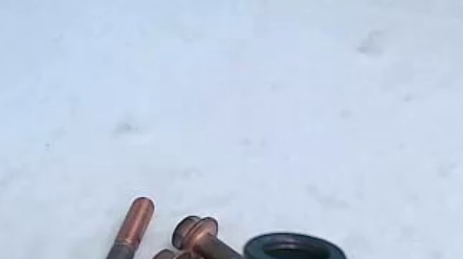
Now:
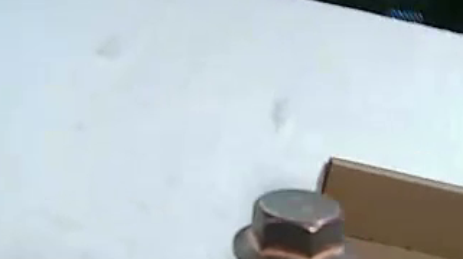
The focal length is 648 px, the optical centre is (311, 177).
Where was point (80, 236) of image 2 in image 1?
[347, 213]
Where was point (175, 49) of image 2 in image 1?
[439, 48]
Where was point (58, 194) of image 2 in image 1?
[325, 172]
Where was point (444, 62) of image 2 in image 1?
out of view
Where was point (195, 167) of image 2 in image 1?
out of view
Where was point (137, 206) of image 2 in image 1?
[407, 190]
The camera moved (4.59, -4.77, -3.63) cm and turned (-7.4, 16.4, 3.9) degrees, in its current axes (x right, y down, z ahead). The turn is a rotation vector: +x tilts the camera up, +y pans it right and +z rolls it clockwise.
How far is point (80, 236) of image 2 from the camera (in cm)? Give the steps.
In image 1: (347, 213)
Lens distortion: small
Without the rotation = (347, 213) rotated by (7.4, -16.4, -3.9) degrees = (158, 132)
Shift in y = 132 - 236 = -104 px
Pixels from centre = 132 - 177 = -45 px
Depth = (focal length * move down - pixels from centre * move ahead) / shift = (648 * (-4.77) - (-45) * (-3.63)) / (-104) = (-3090.96 - 163.35) / (-104) = -3254.31 / (-104) = 31.3 cm
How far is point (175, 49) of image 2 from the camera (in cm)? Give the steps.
In image 1: (439, 48)
Lens distortion: small
Without the rotation = (439, 48) rotated by (7.4, -16.4, -3.9) degrees = (241, -42)
Shift in y = -42 - 49 = -91 px
Pixels from centre = -42 - 177 = -219 px
Depth = (focal length * move down - pixels from centre * move ahead) / shift = (648 * (-4.77) - (-219) * (-3.63)) / (-91) = (-3090.96 - 794.97) / (-91) = -3885.93 / (-91) = 42.7 cm
